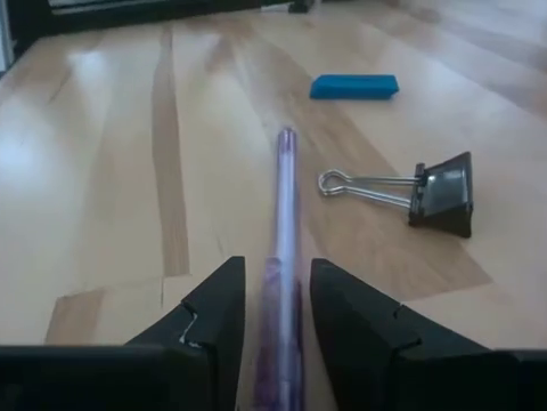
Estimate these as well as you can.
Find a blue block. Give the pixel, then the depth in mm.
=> (x=353, y=85), 232 mm
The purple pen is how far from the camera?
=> 145 mm.
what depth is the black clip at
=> 147 mm.
